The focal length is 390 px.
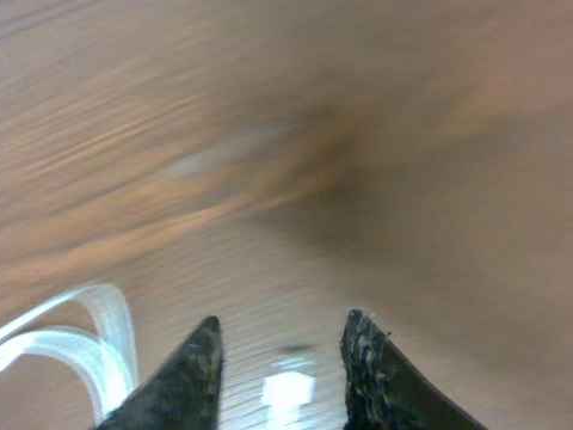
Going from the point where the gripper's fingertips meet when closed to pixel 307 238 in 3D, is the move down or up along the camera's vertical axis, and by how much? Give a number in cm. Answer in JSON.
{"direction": "up", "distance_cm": 2.1}

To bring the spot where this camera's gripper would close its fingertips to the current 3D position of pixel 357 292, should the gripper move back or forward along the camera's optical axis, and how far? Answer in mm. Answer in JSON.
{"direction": "forward", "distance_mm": 119}

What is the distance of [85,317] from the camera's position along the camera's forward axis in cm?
23.1

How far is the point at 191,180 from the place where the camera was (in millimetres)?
241

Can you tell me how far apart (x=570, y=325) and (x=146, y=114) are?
272mm

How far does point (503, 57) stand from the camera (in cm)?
23.2

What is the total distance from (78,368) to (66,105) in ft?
0.574

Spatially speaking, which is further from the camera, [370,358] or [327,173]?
[327,173]

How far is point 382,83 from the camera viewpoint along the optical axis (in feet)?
0.781

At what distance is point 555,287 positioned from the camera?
7.96 inches

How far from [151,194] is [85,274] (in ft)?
0.210

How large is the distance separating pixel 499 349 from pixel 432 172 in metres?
0.099

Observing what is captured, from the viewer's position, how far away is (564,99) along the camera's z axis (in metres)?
0.222

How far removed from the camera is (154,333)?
22.3 cm

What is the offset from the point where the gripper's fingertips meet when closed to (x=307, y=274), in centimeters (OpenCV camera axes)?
(1.5, -0.1, 12.5)

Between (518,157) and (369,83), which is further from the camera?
(369,83)

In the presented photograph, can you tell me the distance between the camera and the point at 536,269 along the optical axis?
205 millimetres

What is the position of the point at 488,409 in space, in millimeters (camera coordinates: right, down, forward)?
(100, 96, 194)

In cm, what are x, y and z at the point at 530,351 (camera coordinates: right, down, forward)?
(12.3, 6.9, 19.7)

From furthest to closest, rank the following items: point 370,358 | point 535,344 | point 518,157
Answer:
1. point 518,157
2. point 535,344
3. point 370,358

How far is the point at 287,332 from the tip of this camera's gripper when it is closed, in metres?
0.123

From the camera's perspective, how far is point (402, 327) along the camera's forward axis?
0.681 feet

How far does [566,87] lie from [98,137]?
289 mm

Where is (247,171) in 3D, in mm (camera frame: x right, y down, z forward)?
(-24, -27, 237)

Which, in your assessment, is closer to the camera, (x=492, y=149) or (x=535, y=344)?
(x=535, y=344)

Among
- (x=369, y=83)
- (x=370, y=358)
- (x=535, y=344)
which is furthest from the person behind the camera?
(x=369, y=83)

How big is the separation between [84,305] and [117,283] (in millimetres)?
25
